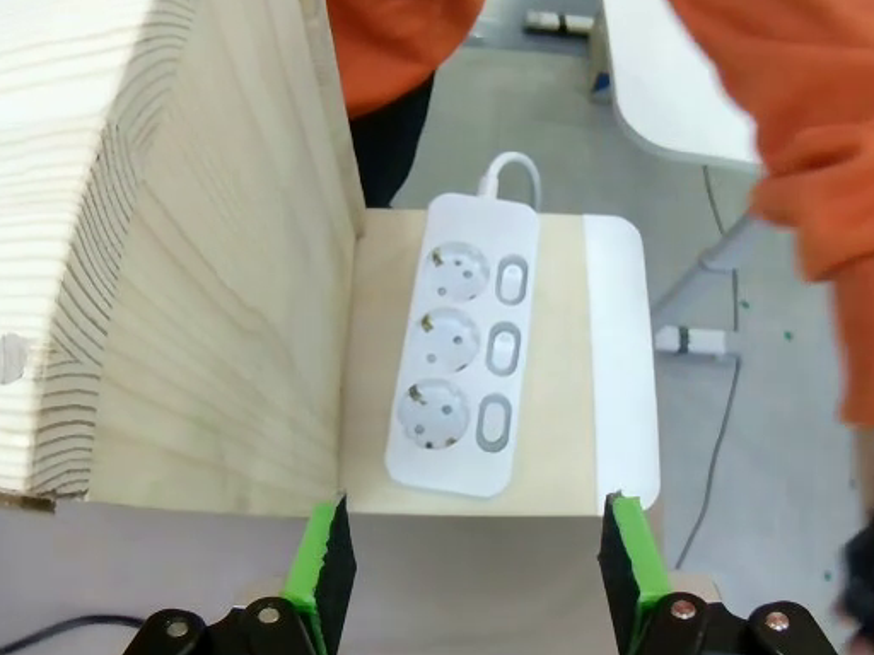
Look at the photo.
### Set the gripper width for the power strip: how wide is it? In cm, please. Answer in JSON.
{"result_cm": 6.8}

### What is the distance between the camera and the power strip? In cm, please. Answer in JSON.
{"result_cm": 34.0}

